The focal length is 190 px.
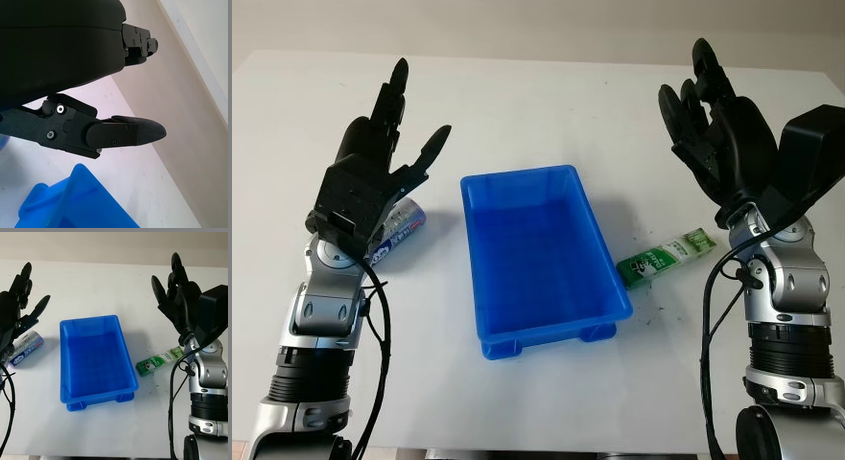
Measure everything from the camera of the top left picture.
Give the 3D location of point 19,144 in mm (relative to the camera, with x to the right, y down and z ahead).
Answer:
(-112, 36, 219)

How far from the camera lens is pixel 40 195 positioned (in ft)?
0.665

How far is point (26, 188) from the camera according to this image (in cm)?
20.6

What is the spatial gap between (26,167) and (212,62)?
55.2 cm

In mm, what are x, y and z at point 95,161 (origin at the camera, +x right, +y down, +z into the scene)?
(-32, 83, 326)

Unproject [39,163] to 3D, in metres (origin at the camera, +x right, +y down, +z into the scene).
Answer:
(-0.093, 0.062, 0.231)

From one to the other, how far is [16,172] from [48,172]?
0.043 m

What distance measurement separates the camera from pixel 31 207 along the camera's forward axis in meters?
0.183

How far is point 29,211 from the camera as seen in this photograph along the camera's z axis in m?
0.183

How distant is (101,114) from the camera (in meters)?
0.430

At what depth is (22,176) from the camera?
20.7cm

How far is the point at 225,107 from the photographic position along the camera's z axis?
1.777 feet

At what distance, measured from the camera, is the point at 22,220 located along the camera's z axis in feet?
0.581

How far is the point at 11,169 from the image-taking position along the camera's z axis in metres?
0.200
